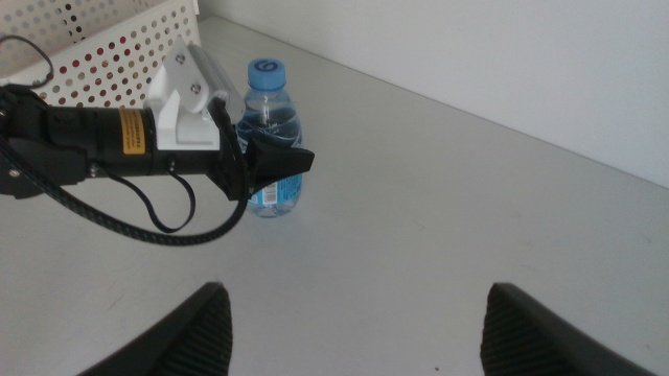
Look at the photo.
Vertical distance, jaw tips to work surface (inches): 11.6
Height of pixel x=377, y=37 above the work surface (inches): 2.8
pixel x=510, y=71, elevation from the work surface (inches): 3.4
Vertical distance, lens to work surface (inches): 15.8
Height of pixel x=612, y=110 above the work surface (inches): 3.1
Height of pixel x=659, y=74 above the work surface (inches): 5.4
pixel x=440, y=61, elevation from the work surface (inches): 2.7
